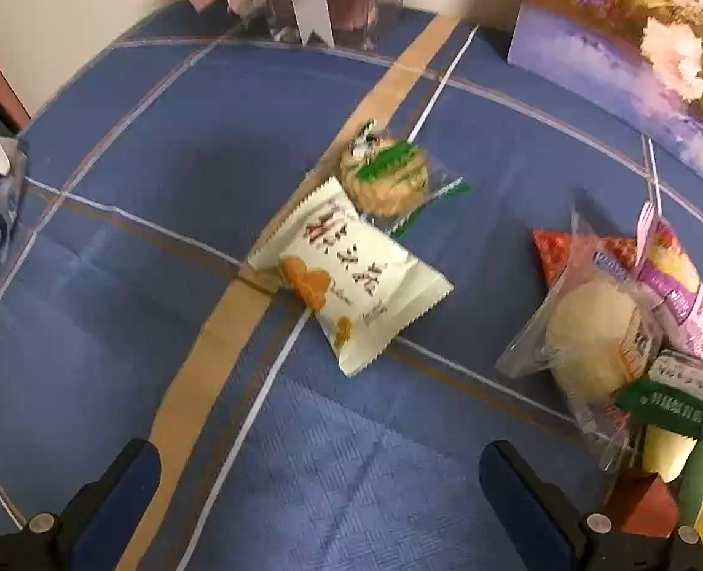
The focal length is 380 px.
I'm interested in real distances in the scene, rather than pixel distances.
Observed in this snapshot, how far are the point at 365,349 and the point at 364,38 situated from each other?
298mm

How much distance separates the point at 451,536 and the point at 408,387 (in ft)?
0.249

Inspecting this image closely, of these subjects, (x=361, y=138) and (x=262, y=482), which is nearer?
(x=262, y=482)

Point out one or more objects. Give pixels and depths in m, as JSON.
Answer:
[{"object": "white snack packet", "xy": [350, 282], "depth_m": 0.178}]

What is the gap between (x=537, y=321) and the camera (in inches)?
5.92

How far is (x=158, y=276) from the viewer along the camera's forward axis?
201 mm

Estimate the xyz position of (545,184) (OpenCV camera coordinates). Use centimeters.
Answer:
(13.3, -7.2, 22.8)

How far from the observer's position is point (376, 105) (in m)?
0.261

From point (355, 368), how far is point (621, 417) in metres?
0.134

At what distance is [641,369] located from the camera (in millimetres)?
131

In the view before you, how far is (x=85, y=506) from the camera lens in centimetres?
5.7

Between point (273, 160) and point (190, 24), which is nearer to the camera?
point (273, 160)

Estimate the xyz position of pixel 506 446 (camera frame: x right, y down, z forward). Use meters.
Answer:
(0.046, 0.045, 0.096)

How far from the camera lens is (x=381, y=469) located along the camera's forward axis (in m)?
0.156

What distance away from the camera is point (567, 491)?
14.7cm

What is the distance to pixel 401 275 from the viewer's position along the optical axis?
182 mm

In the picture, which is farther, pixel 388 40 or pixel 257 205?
pixel 388 40

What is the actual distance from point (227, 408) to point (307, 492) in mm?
56
